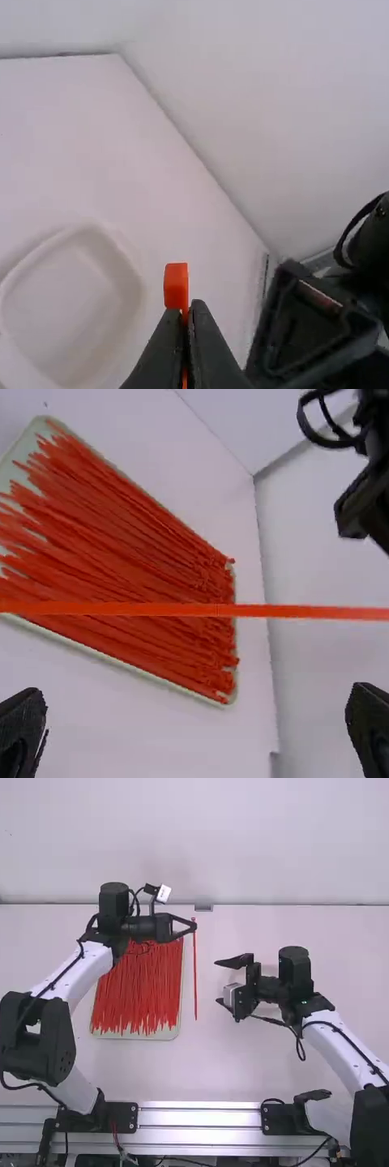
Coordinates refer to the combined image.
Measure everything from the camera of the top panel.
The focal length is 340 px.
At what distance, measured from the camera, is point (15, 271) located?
32.9 centimetres

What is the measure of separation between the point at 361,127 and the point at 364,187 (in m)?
0.155

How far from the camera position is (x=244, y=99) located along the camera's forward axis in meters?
0.864

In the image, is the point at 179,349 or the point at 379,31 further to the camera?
the point at 379,31

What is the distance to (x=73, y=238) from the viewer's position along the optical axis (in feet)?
1.397

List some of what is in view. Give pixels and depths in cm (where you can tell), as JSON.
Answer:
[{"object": "translucent white rounded-square plastic container", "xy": [70, 316], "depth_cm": 38.1}, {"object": "cable tie", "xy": [175, 285]}]

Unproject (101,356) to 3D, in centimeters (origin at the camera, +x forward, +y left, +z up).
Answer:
(38.5, 10.8, -18.9)

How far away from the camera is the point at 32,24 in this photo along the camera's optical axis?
0.519 metres

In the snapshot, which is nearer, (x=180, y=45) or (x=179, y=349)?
(x=179, y=349)

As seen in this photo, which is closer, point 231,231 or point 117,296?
point 117,296

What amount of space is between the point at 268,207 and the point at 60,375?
72.4cm

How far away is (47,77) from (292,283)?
21.99 inches

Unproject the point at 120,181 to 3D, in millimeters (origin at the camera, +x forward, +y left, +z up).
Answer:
(595, 133, 24)

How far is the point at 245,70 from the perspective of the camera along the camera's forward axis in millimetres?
837

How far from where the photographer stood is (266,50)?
2.651ft

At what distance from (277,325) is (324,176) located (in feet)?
2.503

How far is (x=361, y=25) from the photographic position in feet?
2.448

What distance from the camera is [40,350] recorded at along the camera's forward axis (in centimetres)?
33.4
